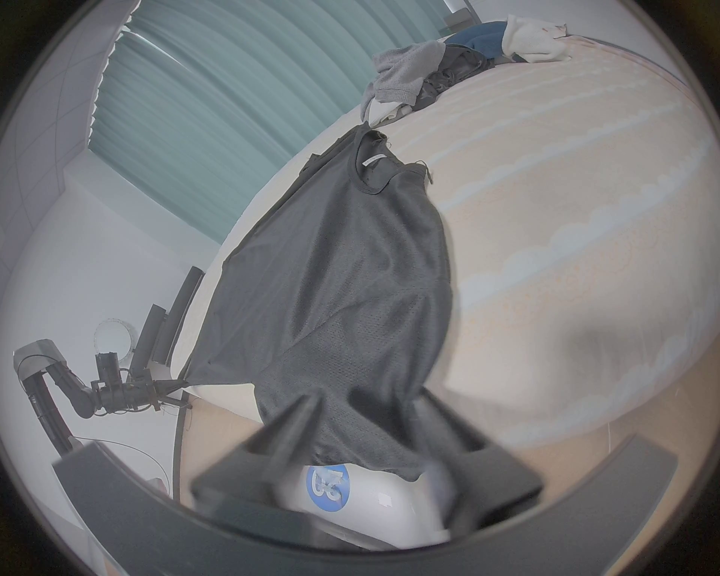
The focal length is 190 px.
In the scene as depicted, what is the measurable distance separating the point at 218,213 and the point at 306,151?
1729 millimetres

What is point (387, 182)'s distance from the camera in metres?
0.179

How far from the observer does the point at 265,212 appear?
58.3 cm

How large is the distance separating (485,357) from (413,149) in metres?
0.244

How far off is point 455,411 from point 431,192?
159 mm

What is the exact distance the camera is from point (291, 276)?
22.1 centimetres

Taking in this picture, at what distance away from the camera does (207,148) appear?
48.61 inches

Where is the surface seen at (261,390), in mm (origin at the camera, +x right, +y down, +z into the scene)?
(-89, 92, 151)

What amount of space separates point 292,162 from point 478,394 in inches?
48.24

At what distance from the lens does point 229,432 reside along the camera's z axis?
0.863 metres

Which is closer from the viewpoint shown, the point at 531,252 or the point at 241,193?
the point at 531,252

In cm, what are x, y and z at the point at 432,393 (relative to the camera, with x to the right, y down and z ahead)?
(3.6, 5.2, 8.5)

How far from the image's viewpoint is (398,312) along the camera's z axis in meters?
0.107

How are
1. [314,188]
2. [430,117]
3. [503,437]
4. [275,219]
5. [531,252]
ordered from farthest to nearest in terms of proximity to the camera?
[275,219] > [314,188] > [430,117] > [531,252] > [503,437]

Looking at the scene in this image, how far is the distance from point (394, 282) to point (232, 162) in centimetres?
209.6

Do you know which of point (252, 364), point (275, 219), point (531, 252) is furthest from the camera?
point (275, 219)

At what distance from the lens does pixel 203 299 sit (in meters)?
0.651

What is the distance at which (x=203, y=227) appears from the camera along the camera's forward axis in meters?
2.011

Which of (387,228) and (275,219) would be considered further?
(275,219)

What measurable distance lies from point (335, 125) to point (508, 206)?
1.062 m

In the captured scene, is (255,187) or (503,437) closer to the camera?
(503,437)

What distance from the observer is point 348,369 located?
110mm

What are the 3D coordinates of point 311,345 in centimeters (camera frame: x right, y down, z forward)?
(-3.5, 4.2, 13.7)
